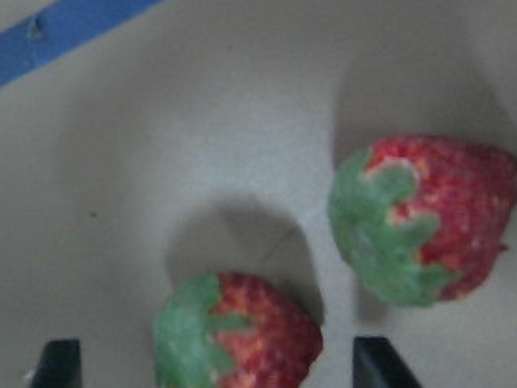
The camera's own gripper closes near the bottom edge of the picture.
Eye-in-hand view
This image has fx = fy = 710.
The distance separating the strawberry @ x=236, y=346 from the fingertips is 2.4 centimetres.
